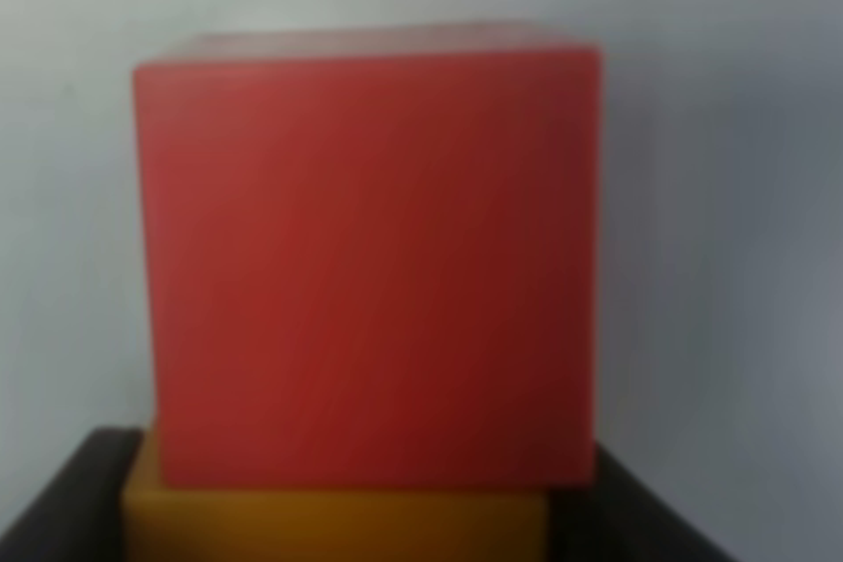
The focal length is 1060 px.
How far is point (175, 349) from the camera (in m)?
0.09
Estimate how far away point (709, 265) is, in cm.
13.0
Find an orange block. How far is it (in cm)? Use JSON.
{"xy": [334, 557], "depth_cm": 9.9}
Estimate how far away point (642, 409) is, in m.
0.13
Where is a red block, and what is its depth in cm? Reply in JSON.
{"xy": [370, 301], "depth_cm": 9.2}
